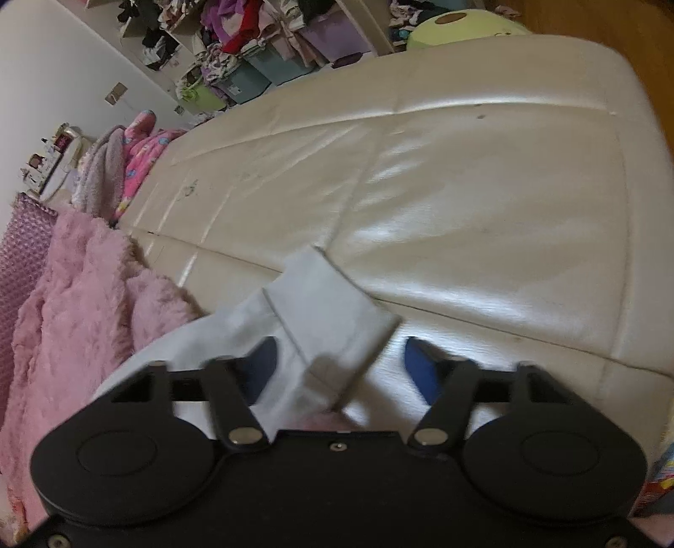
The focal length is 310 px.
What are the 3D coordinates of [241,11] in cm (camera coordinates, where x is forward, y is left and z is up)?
(108.9, 47.8, 129.7)

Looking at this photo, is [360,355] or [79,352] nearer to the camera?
[360,355]

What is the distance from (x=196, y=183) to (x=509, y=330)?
43.8 centimetres

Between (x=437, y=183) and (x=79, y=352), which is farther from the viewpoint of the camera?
(x=79, y=352)

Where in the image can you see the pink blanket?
(76, 295)

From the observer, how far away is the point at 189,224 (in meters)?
0.352

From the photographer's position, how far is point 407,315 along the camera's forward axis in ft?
0.475

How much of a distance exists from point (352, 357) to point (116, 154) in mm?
1019

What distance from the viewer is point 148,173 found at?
2.567 feet

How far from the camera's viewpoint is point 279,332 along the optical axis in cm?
17.6

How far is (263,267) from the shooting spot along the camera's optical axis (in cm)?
22.4

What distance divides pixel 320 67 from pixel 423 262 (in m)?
1.525

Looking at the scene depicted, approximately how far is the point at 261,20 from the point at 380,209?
147.2 centimetres

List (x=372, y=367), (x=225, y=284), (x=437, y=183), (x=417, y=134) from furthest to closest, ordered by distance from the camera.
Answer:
(x=225, y=284) > (x=417, y=134) > (x=437, y=183) > (x=372, y=367)

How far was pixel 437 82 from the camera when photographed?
0.214m

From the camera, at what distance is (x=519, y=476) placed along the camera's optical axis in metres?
0.041

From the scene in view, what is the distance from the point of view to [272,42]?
1157mm

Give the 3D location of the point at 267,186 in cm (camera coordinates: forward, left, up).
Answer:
(28.0, 6.6, 8.2)
